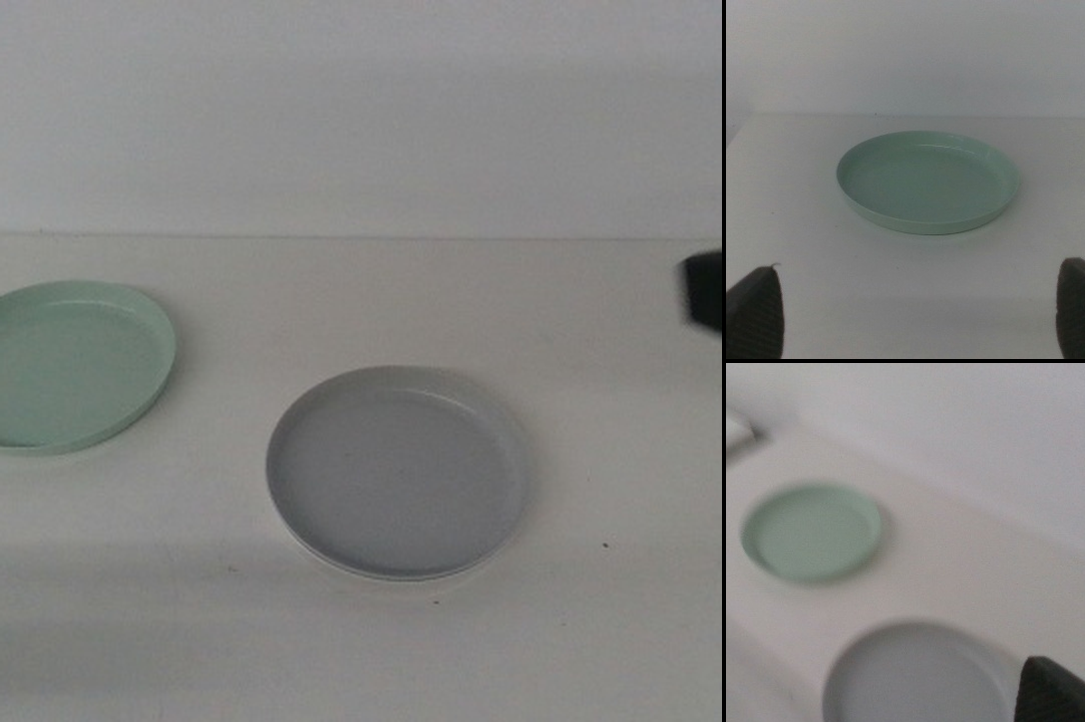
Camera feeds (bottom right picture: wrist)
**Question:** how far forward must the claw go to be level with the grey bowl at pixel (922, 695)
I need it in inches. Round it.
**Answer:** About 12 inches.

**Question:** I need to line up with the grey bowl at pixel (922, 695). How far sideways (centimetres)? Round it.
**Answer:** Right 7 centimetres.

